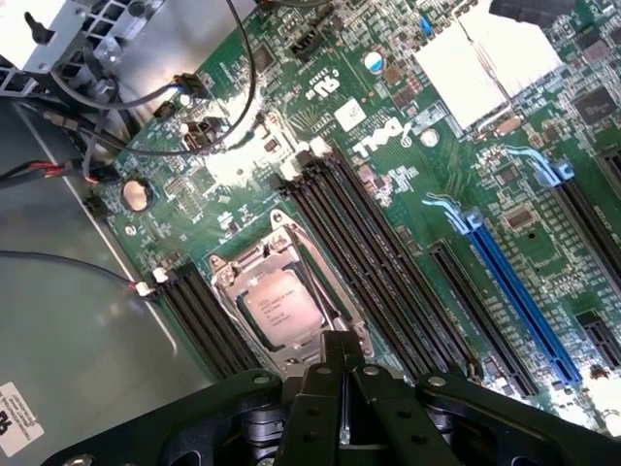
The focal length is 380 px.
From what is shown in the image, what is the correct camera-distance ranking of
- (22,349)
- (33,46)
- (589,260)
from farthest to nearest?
(22,349) > (589,260) > (33,46)

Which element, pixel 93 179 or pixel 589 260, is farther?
pixel 93 179

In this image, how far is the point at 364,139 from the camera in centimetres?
19.5

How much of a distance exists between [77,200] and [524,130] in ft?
0.911

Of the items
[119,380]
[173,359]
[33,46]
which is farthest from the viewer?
[173,359]

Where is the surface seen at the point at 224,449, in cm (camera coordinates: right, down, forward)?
(-2.1, 5.3, 9.5)

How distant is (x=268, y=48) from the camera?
0.659 ft

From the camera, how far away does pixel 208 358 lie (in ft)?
0.870

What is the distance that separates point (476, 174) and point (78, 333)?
236 mm

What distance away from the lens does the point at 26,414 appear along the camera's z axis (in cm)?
18.5

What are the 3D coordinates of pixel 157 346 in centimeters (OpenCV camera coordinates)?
(-10.4, 7.4, 26.0)

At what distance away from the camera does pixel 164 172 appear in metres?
0.244

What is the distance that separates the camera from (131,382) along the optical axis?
0.234 meters

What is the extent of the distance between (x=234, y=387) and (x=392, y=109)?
0.483ft

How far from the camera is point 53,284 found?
0.226 m

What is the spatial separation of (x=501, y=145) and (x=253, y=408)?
0.154 metres

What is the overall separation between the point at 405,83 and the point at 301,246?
0.332ft

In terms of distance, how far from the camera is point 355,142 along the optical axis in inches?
7.76

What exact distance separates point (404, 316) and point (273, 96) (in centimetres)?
13.9

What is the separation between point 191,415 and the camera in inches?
3.42

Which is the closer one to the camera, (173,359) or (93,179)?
(93,179)

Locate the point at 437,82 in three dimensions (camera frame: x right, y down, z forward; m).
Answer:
(0.056, -0.069, 0.168)

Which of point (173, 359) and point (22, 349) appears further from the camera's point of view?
point (173, 359)
